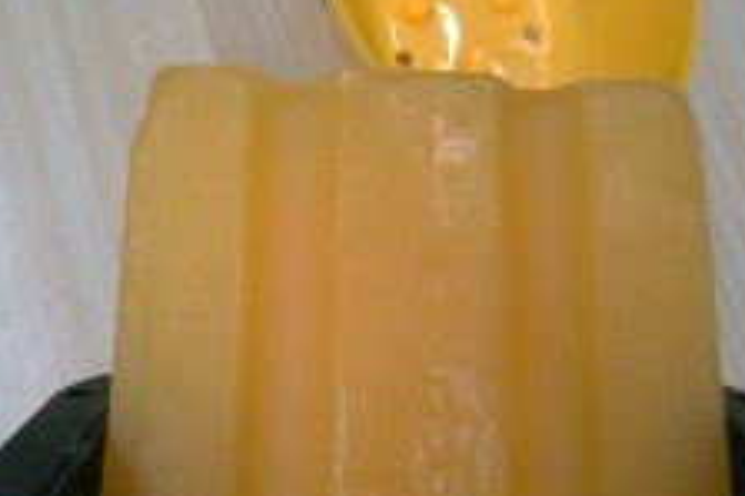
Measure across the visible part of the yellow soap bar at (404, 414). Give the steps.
True size ≈ 6.4 cm
Edge pixels: (114, 414), (720, 414)
Apparent size = 720 - 114 = 606 px
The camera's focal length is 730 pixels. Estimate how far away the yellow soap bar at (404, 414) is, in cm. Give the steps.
Distance from the camera = focal length · true size / apparent size = 730 · 6.4 / 606 = 7.7 cm
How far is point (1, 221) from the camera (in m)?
0.186
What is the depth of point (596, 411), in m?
0.075
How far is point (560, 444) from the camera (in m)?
0.075
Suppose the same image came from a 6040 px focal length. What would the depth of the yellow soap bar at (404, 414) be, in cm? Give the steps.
Distance from the camera = focal length · true size / apparent size = 6040 · 6.4 / 606 = 63.8 cm
